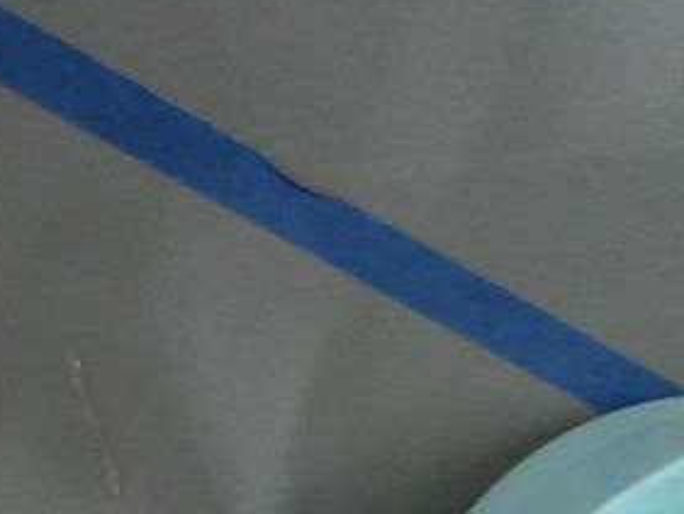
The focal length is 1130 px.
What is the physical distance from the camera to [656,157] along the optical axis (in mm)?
182

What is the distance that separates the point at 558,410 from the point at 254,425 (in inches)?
1.96

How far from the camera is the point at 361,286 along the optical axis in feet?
0.580

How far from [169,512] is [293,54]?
0.074 metres

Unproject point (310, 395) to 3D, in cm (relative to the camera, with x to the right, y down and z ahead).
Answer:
(-0.5, 2.2, 17.9)

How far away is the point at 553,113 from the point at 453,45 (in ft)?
0.064

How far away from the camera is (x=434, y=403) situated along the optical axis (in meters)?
0.182

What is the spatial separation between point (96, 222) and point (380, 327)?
0.047m

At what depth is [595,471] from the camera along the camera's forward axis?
0.161 meters

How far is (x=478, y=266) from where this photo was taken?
0.180 m

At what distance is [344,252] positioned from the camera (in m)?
0.175

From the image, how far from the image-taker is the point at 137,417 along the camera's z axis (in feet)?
0.573

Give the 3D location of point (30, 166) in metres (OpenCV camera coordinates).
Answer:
(-0.046, -0.013, 0.166)

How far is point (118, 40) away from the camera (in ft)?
0.541

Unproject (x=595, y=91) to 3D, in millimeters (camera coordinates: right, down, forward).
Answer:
(40, -26, 178)

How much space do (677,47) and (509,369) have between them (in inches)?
2.28

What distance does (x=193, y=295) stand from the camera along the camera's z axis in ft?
0.568

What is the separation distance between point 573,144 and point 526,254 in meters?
0.019
